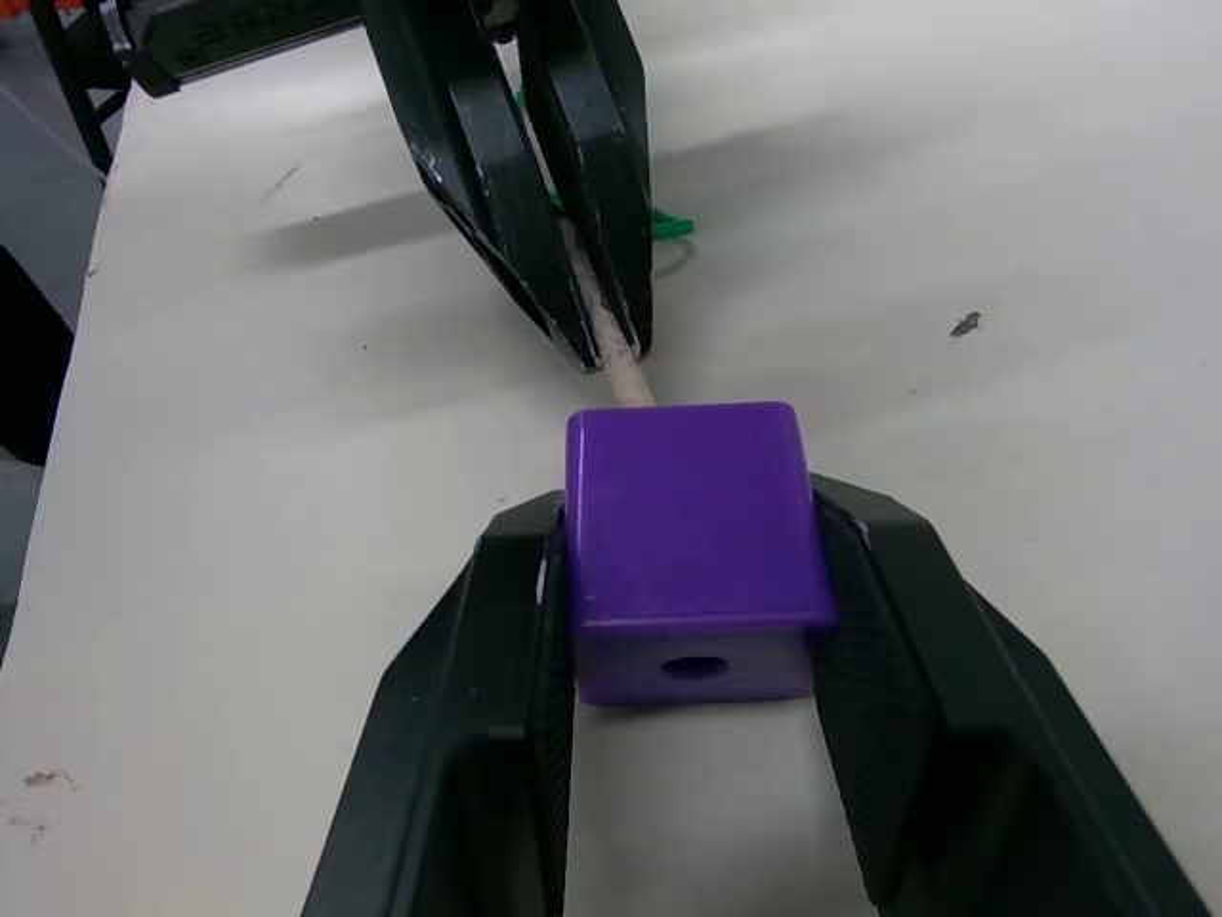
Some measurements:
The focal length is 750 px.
Input: What's the z-distance of the purple block from the camera in inches?
Output: 3.2
Input: How wide does the purple block measure in inches?
Output: 1.1
